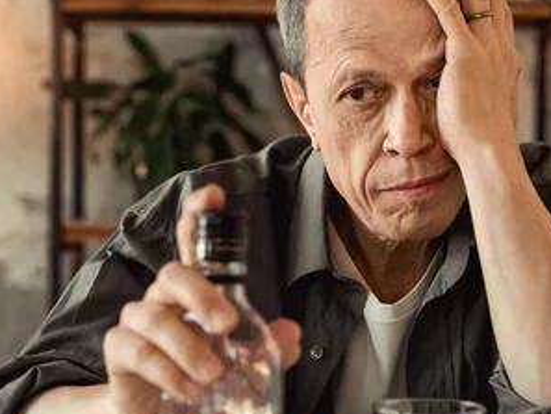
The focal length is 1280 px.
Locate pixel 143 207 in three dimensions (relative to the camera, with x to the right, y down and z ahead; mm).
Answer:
(-162, 0, 1579)

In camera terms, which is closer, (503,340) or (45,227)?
(503,340)

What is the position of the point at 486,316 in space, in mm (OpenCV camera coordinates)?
(254, 131, 1522)

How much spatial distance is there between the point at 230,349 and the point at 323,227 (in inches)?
25.6

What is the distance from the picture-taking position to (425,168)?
143 centimetres

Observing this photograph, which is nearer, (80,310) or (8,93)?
(80,310)

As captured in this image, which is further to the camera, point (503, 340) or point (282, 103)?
point (282, 103)

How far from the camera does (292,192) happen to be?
1647 millimetres

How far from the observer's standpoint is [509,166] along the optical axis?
52.8 inches

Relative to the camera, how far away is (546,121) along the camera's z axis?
2.89 meters

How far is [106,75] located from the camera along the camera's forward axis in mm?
3113

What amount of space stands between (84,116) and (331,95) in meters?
1.69

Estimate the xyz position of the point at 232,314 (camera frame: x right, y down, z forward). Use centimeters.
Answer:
(-3, 7, 89)

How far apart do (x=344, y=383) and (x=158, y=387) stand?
0.54m

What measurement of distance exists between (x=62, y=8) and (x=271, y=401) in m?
2.00

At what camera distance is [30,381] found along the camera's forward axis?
1.29 m

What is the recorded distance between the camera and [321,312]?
4.98ft

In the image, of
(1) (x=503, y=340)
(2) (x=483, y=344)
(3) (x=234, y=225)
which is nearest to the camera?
(3) (x=234, y=225)

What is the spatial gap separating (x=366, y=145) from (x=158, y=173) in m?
1.34

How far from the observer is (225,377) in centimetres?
92

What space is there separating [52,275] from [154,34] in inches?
26.5

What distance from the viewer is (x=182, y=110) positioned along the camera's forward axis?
2.92 metres

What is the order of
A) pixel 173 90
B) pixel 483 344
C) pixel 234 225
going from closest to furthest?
pixel 234 225, pixel 483 344, pixel 173 90
